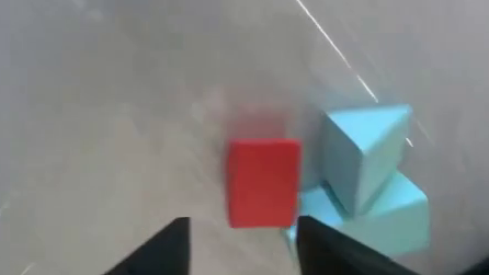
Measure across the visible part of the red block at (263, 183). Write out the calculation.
True size ≈ 3.9 cm
Edges: (263, 138), (263, 227)
Apparent size = 227 − 138 = 89 px
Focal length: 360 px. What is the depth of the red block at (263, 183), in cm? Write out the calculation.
Depth = focal length × true size / apparent size = 360 × 3.9 / 89 = 15.8 cm
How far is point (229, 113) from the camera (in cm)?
15.7
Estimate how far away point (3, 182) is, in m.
0.165
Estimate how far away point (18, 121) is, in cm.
15.2
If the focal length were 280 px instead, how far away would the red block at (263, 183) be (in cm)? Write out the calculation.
Depth = focal length × true size / apparent size = 280 × 3.9 / 89 = 12.3 cm
